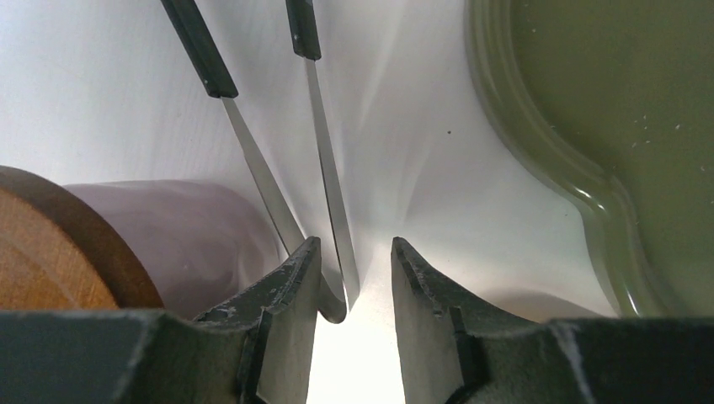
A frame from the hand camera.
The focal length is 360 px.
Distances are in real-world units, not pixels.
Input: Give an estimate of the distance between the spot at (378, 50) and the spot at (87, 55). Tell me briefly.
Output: Around 147 mm.
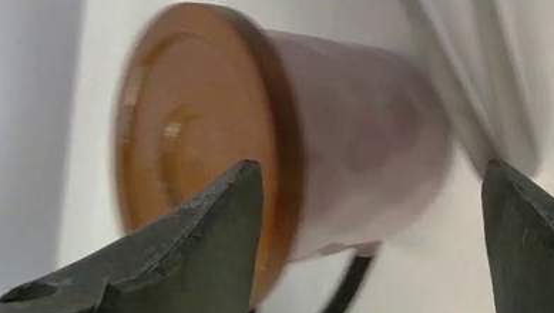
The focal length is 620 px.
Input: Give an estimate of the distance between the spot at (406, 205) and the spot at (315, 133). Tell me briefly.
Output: Around 66 mm.
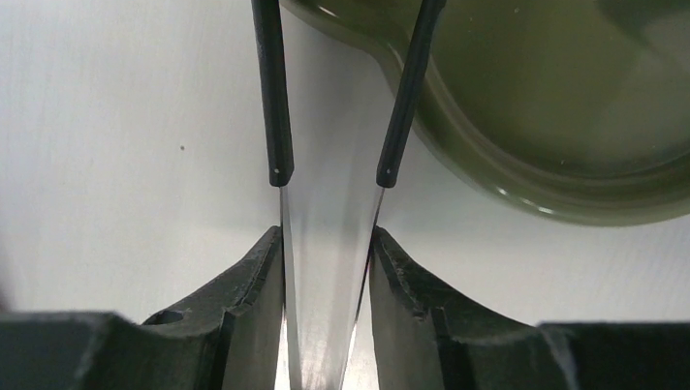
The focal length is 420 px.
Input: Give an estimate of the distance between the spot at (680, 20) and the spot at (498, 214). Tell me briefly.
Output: Around 88 mm.
